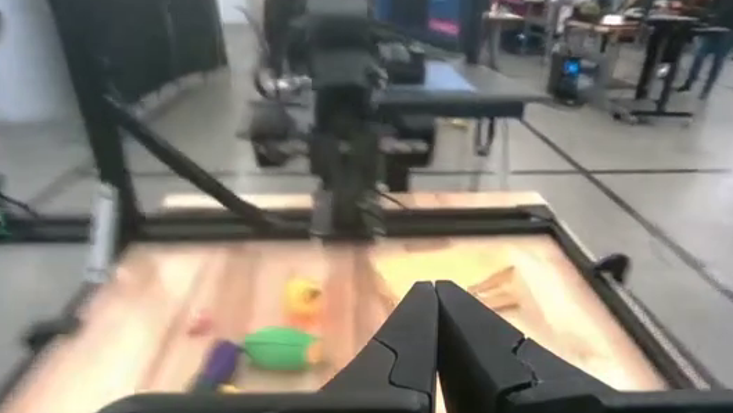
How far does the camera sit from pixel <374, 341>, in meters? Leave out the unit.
0.073

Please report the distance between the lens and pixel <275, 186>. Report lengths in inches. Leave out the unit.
110.6

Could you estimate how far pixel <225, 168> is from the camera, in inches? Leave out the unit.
120.4

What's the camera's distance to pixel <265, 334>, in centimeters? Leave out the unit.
51.6

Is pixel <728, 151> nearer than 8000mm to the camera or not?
yes

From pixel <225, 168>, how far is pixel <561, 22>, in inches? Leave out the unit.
166.1

